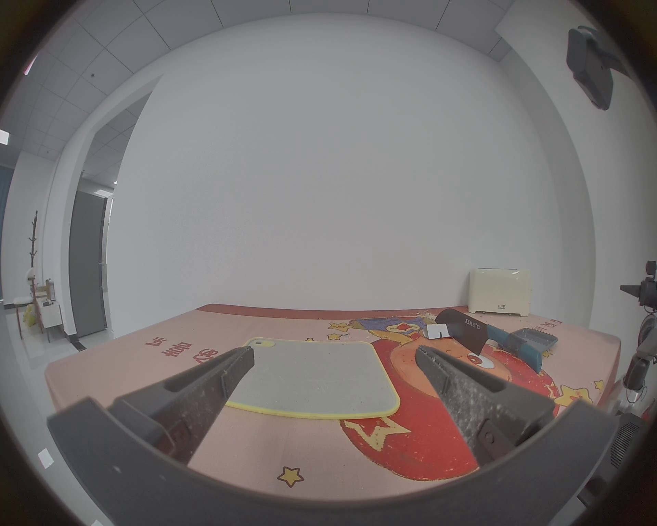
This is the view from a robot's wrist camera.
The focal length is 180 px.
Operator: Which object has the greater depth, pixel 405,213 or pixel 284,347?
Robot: pixel 405,213
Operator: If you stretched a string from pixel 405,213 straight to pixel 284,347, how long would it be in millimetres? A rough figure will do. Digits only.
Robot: 592
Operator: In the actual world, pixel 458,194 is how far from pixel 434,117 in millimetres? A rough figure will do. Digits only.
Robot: 388
